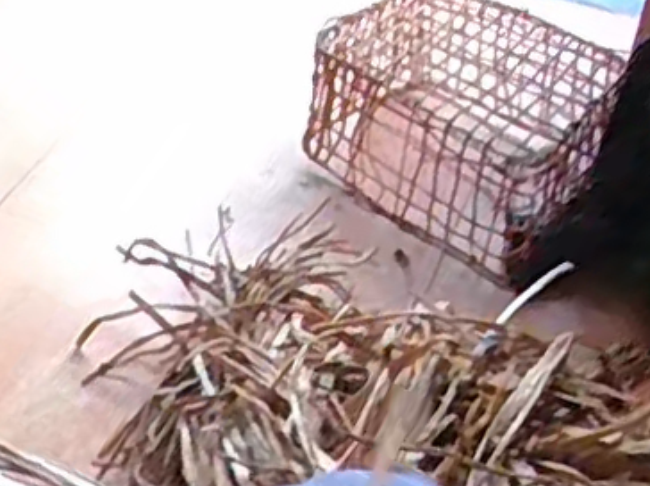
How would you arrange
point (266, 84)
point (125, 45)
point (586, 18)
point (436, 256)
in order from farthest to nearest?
point (586, 18), point (125, 45), point (266, 84), point (436, 256)

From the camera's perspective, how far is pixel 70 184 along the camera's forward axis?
4.929 ft

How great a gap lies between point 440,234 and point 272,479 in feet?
1.71

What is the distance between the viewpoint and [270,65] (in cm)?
153.7

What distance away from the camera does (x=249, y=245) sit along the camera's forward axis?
1.39 m

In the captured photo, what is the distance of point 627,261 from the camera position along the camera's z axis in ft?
4.87

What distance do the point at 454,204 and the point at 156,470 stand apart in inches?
20.38

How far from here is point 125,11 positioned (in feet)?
5.47

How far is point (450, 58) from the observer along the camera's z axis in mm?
1406

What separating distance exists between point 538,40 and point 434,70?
0.493 feet

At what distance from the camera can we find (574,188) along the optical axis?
1.35 m

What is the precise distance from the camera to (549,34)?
1370 mm

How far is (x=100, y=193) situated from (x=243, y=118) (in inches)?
9.13

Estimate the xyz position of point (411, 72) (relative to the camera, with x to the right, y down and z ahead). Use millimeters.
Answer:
(122, -240, 1402)

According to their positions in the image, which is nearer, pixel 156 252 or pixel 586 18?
pixel 156 252

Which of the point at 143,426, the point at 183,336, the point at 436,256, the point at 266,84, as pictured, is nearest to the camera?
the point at 143,426

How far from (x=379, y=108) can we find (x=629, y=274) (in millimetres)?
493

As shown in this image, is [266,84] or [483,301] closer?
[483,301]

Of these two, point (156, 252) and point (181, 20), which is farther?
point (181, 20)

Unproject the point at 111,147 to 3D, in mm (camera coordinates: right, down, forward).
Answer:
(-323, -145, 1534)

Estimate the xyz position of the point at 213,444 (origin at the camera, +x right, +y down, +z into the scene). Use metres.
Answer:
(-0.106, 0.192, 0.967)

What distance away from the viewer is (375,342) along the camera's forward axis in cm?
102.6

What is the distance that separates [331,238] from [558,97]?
37.0 cm
